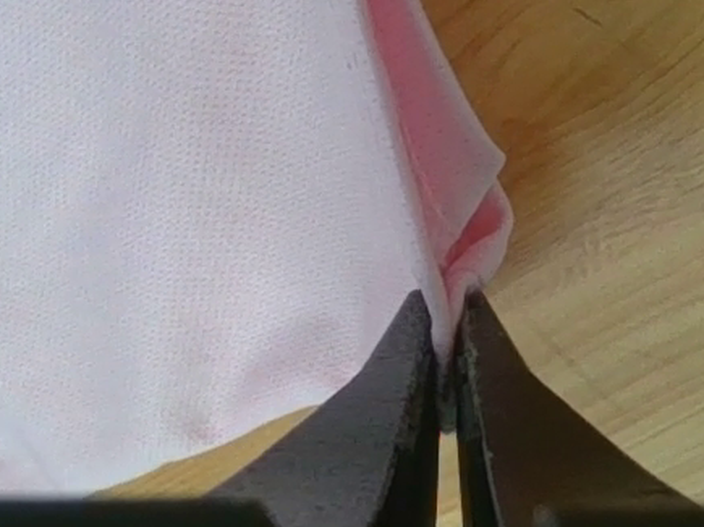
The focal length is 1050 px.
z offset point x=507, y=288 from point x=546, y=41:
3.2 centimetres
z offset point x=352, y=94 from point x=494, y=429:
8.3 centimetres
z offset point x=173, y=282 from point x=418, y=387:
11.3 centimetres
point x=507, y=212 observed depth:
17.8 centimetres
